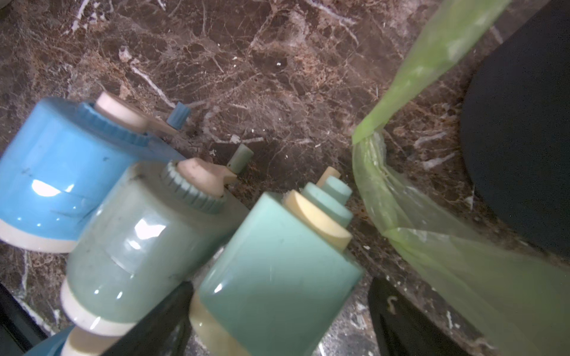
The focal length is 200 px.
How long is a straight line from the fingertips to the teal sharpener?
3 cm
